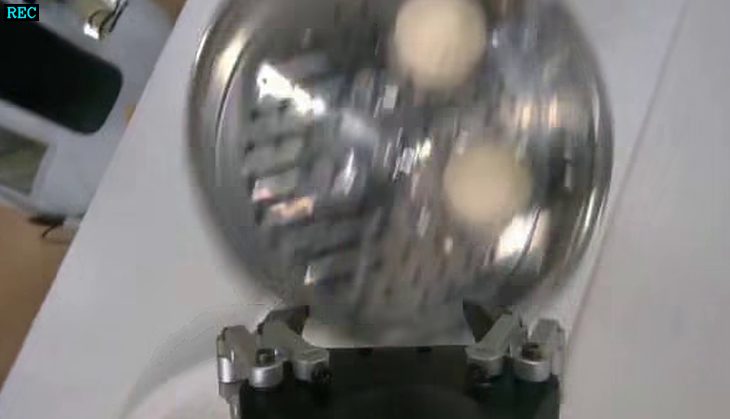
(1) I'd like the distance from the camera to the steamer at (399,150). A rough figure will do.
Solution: approx. 335 mm
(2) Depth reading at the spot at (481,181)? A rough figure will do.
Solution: approx. 311 mm
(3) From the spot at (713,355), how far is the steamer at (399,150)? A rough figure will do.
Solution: approx. 562 mm
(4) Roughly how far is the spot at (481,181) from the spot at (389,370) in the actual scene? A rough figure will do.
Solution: approx. 198 mm
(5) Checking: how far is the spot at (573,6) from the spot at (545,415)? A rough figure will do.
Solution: approx. 582 mm
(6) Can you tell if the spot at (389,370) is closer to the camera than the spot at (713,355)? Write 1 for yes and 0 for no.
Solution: 1
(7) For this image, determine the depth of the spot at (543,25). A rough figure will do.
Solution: approx. 304 mm
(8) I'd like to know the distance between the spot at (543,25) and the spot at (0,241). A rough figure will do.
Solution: approx. 1381 mm
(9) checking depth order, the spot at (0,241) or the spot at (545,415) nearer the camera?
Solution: the spot at (545,415)
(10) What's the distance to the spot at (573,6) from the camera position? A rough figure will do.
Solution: approx. 546 mm
